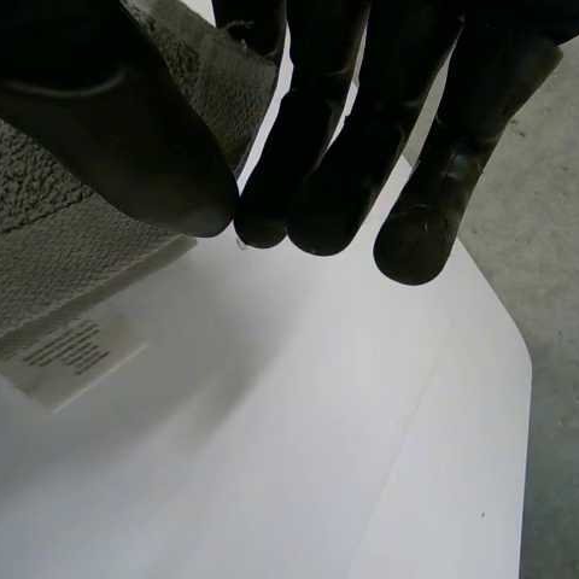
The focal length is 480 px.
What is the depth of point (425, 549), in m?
0.248
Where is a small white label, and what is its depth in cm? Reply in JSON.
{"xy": [59, 367], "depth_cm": 15.3}
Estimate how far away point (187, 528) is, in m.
0.159
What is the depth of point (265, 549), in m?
0.178
